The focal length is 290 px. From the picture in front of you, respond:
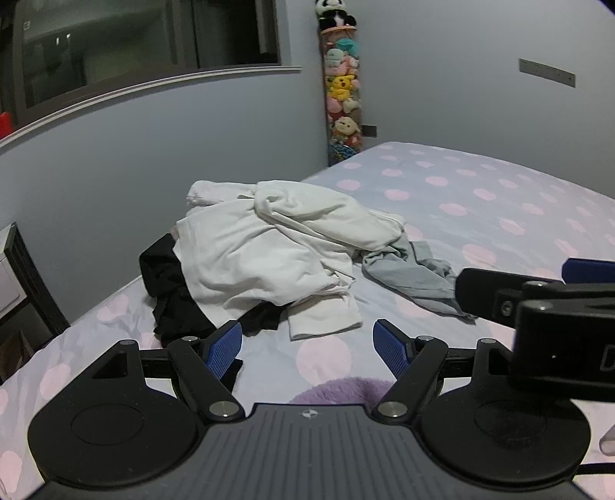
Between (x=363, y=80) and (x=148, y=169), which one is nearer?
(x=148, y=169)

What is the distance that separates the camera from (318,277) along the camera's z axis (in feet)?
1.279

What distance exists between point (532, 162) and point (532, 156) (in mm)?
41

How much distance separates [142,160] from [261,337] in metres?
1.091

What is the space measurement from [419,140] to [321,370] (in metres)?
1.953

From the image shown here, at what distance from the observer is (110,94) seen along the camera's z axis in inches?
31.41

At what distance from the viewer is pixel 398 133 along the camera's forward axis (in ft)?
6.235

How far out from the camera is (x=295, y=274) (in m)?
0.375

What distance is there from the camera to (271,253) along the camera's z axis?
1.280 ft

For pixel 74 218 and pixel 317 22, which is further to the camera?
pixel 317 22

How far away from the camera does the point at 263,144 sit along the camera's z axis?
5.313ft

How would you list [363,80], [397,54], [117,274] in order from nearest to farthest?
[117,274] → [397,54] → [363,80]

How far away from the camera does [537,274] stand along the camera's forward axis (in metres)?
0.389

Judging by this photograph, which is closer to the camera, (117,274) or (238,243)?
(238,243)

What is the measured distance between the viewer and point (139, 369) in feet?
0.233

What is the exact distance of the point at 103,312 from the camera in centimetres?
40.0

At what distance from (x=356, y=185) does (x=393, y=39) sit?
5.262ft

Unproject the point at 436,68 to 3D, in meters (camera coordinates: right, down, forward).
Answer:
(0.861, -1.258, 1.471)

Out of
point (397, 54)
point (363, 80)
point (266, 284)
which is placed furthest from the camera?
point (363, 80)

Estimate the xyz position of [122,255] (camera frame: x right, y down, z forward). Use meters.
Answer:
(-0.838, 0.002, 1.080)

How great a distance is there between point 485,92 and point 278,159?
4.824 feet

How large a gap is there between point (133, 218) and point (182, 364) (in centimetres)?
126.6

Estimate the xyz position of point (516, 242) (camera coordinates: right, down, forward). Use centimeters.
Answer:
(42.7, -2.4, 47.2)
